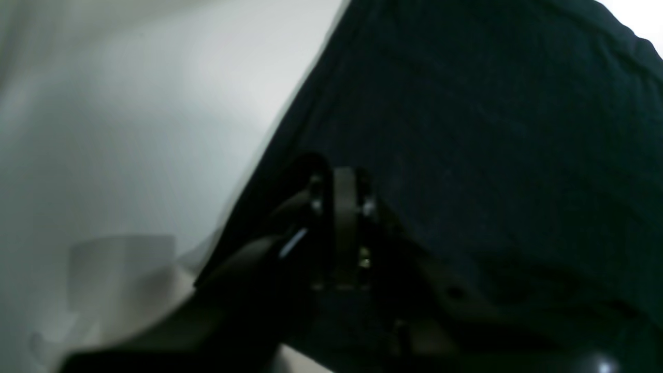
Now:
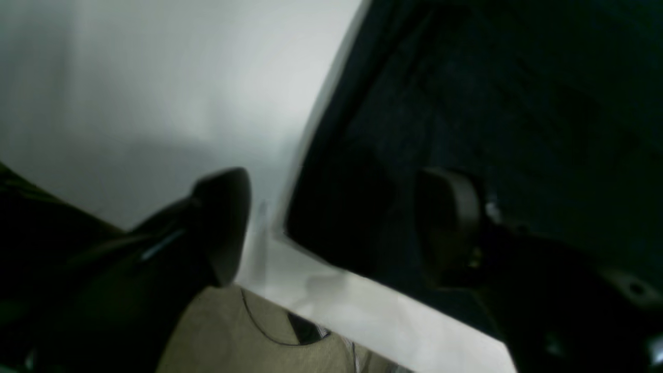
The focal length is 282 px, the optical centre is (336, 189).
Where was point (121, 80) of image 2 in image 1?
out of view
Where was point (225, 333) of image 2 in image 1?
out of view
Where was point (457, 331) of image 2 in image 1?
out of view
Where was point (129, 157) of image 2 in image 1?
out of view
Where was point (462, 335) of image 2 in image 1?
out of view
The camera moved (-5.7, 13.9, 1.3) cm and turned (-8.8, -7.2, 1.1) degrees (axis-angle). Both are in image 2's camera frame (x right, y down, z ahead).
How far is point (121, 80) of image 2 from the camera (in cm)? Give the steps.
In image 1: out of view, so can't triangulate
Depth by eye ≈ 15.4 cm
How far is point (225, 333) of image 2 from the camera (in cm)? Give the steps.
In image 1: out of view, so can't triangulate
Depth by eye ≈ 84.3 cm
